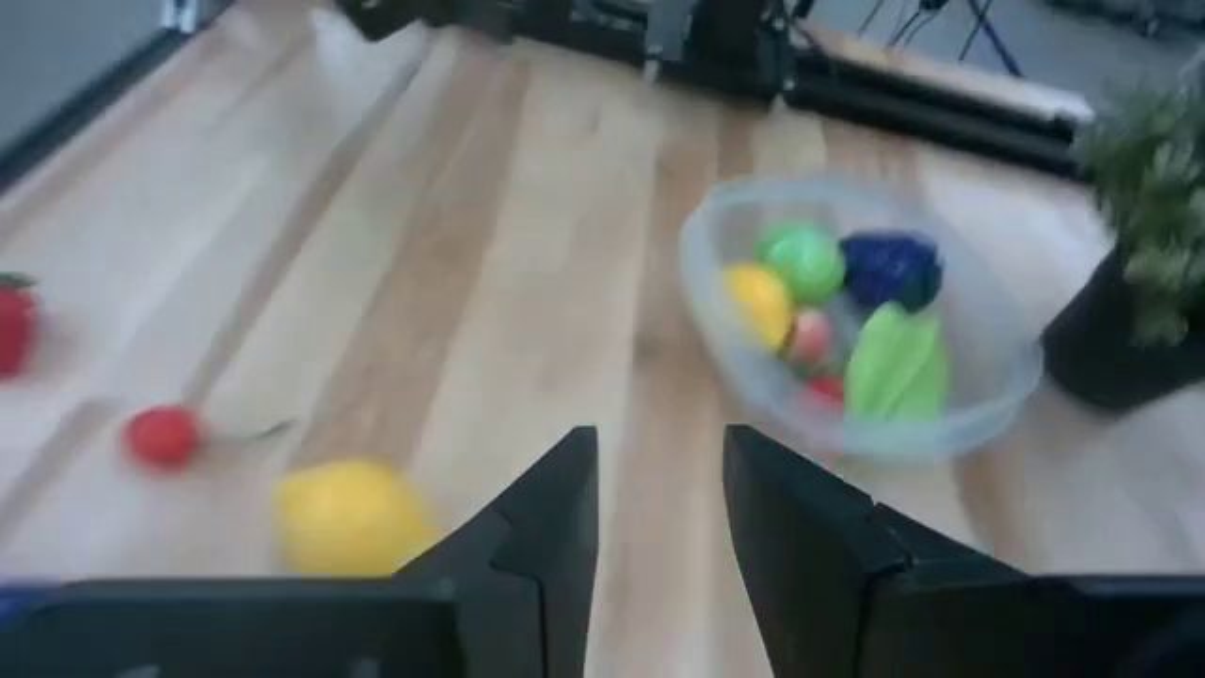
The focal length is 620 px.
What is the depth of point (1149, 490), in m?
0.33
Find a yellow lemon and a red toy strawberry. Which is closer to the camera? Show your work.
Yellow lemon: pixel (353, 516), depth ≈ 20.1 cm
Red toy strawberry: pixel (19, 302), depth ≈ 24.0 cm
Compare the depths: 20.1 < 24.0
Closer to the camera: yellow lemon
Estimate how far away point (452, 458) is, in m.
0.26
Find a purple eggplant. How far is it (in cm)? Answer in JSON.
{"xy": [893, 262], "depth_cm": 33.2}
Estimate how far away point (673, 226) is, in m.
0.38
